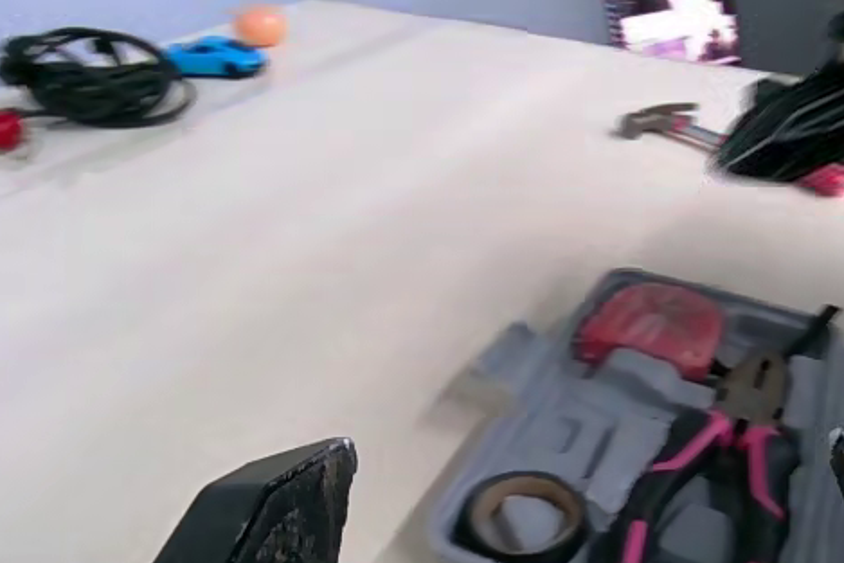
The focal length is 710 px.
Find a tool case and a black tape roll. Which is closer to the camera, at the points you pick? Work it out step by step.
Tool case: pixel (582, 423), depth ≈ 26.3 cm
Black tape roll: pixel (477, 527), depth ≈ 22.4 cm
Depths: 22.4 < 26.3
Closer to the camera: black tape roll
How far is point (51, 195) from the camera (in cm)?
41.7
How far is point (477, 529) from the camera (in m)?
0.223
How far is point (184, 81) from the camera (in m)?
0.577
